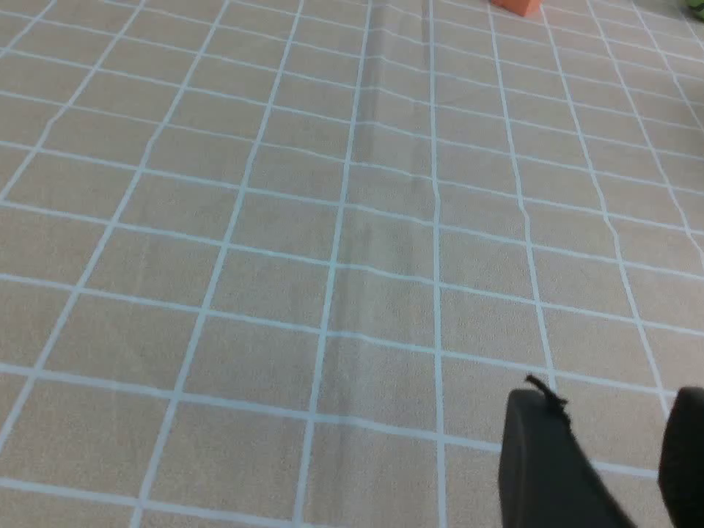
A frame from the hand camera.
How far apart are the point at [364, 138] and the point at [592, 339] in real space, point to point?
(1) 16.5 cm
(2) 9.8 cm
(1)
Need the farther of the point at [193, 369] and the point at [518, 408] from the camera.
(1) the point at [193, 369]
(2) the point at [518, 408]
(1)
What depth would a depth sensor at the camera report for the point at [592, 339]?
(1) 14.1 cm
(2) 9.7 cm
(3) 20.7 cm
(4) 30.2 cm
(4)
What is the Euclidean distance between the point at [193, 369] and the point at [420, 488]?
(1) 9.3 cm
(2) 6.4 cm
(1)
Which is more close to camera, the point at [171, 144] or the point at [420, 488]?
(1) the point at [171, 144]
(2) the point at [420, 488]
(2)
How far away from the viewer does the point at [298, 76] sit?
(1) 82.3 cm
(2) 40.8 cm
(2)
